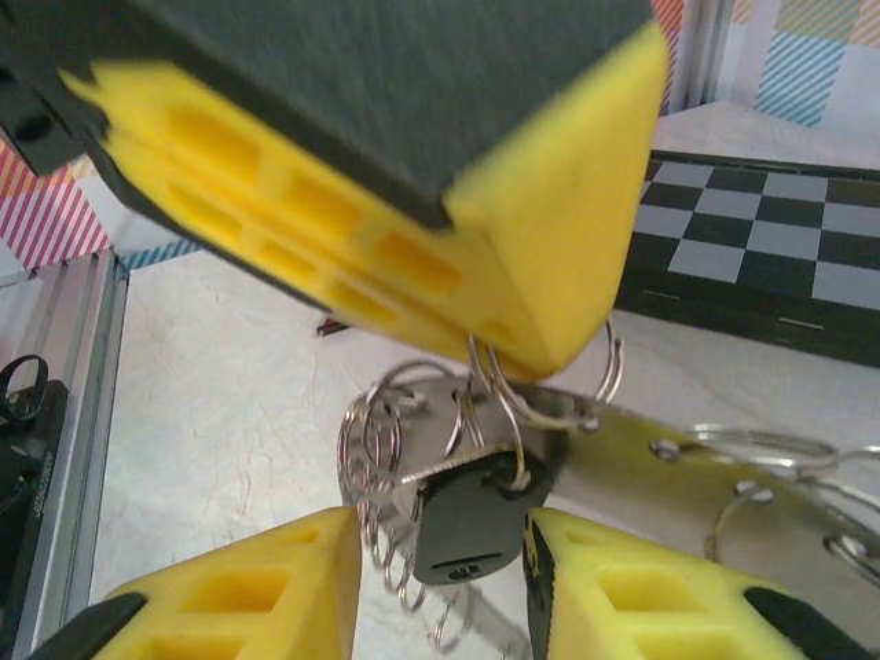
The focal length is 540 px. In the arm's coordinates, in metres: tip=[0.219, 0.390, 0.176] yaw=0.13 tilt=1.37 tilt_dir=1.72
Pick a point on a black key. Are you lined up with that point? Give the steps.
Black key: pixel (468, 528)
Spot straight below the gripper: (442, 535)
Gap right in the picture: about 0.004 m
Gap up in the picture: about 0.003 m
Picture right, in the arm's axes = (cos(yaw), sin(yaw)) = (cos(0.13), sin(0.13)) = (0.992, 0.130)
Picture up, in the arm's axes = (-sin(yaw), cos(yaw)) = (-0.130, 0.992)
Move = gap right * picture right + gap up * picture up = 0.004 * (0.992, 0.130) + 0.003 * (-0.130, 0.992) = (0.004, 0.003) m
Target = tip + move = (0.219, 0.390) + (0.004, 0.003) = (0.223, 0.393) m
Length of the move = sqrt(0.004^2 + 0.003^2) = 0.005 m
Lined up (within 0.02 m)? 0.005 < 0.02, so yes
